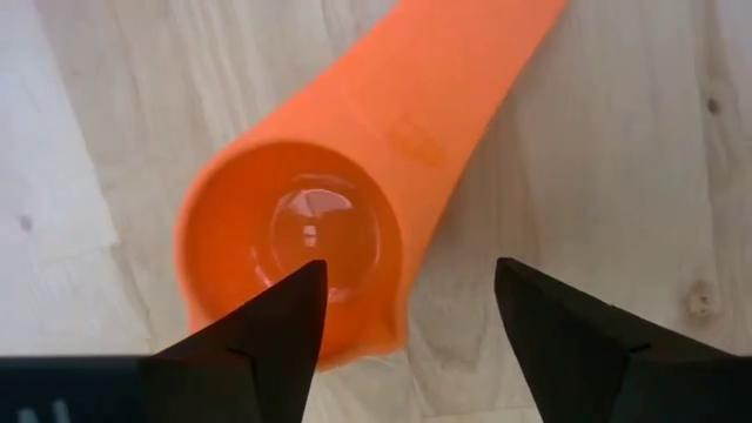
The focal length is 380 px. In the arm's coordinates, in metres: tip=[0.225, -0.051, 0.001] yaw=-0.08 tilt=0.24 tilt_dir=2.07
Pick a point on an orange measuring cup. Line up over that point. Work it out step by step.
Orange measuring cup: pixel (327, 188)
Going straight down, the gripper lands at: (415, 271)
Error right in the image: about -0.026 m
Error up in the image: about 0.027 m
Image right, in the arm's axes = (cos(yaw), sin(yaw)) = (cos(-0.08), sin(-0.08)) = (0.997, -0.080)
Image up, in the arm's axes = (-sin(yaw), cos(yaw)) = (0.080, 0.997)
Move = error right * image right + error up * image up = -0.026 * (0.997, -0.080) + 0.027 * (0.080, 0.997) = (-0.024, 0.029) m
Target = tip + move = (0.225, -0.051) + (-0.024, 0.029) = (0.201, -0.022) m
Distance to move = sqrt((-0.024)^2 + 0.029^2) = 0.038 m
Already lined up (within 0.02 m)? 0.038 >= 0.02, so no
